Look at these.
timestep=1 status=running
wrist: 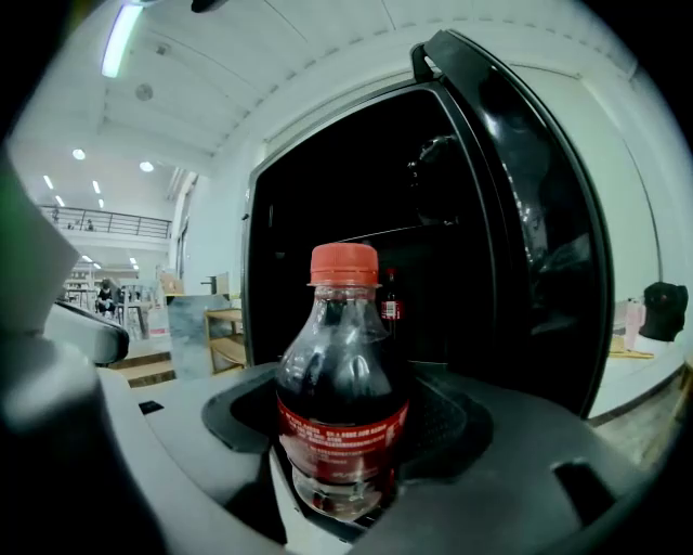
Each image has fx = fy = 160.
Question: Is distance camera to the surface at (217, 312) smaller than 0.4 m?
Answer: no

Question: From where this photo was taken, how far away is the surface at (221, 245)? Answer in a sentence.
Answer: It's 1.43 m away.

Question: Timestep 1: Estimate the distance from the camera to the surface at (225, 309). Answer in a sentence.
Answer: The surface at (225, 309) sits about 1.16 m away.

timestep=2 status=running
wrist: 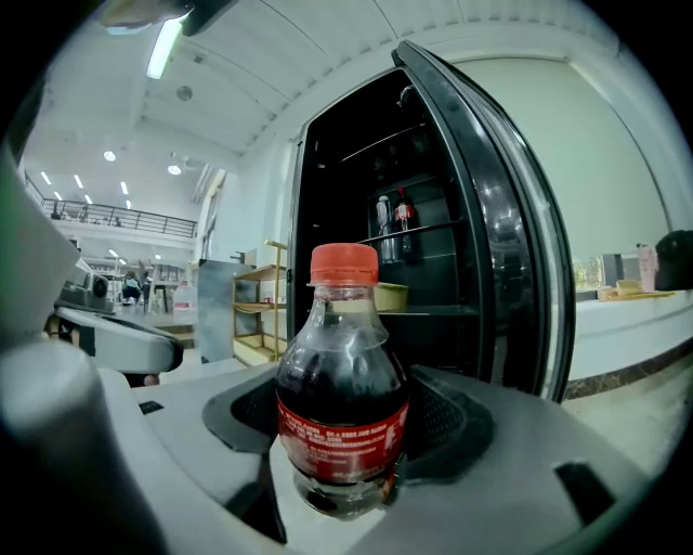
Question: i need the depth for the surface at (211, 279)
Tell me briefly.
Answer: Around 1.08 m.

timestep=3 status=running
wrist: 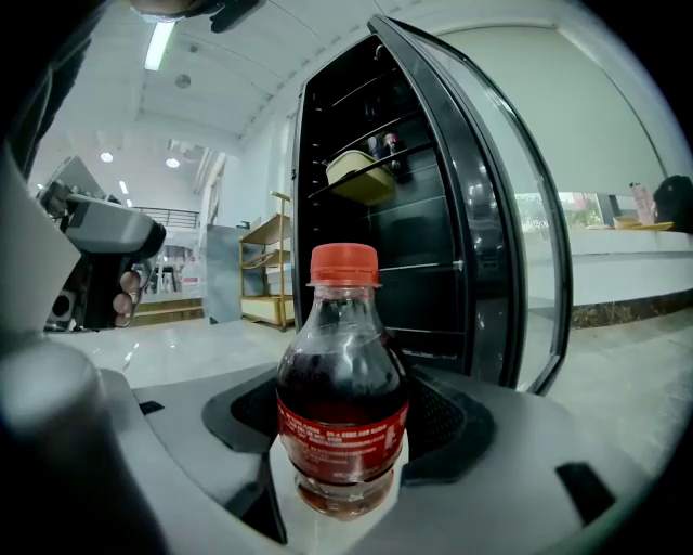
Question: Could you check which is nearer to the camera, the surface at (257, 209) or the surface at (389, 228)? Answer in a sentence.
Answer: The surface at (389, 228) is nearer.

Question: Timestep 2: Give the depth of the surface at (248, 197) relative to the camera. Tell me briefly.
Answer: Somewhere near 1.86 m.

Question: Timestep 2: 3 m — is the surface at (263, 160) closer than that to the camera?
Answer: yes

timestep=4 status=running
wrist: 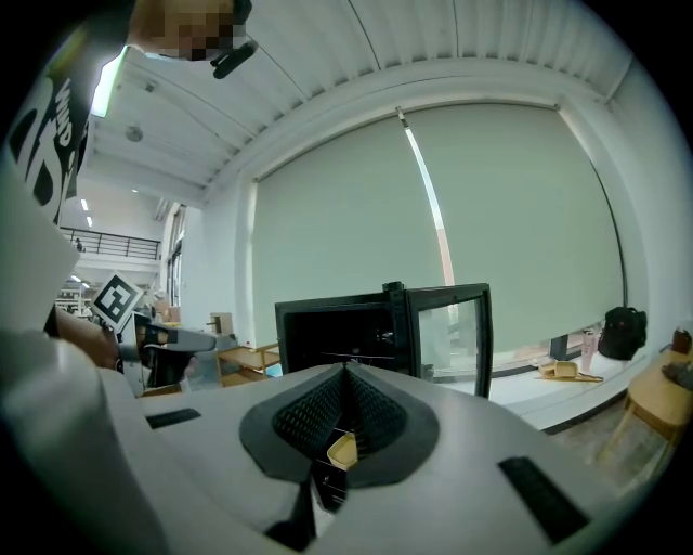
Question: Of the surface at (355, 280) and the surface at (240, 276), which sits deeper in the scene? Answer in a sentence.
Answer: The surface at (240, 276) sits farther back.

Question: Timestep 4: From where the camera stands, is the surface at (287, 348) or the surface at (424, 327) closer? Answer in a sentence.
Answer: The nearer one is the surface at (424, 327).

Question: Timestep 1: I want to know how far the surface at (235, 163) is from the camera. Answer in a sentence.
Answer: Its depth is about 1.46 m.

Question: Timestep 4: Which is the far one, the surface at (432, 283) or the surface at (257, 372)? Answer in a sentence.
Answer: The more distant is the surface at (257, 372).

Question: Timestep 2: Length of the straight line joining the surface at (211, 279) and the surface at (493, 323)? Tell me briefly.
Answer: Straight line: 1.54 m.

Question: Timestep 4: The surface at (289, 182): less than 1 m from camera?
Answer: no

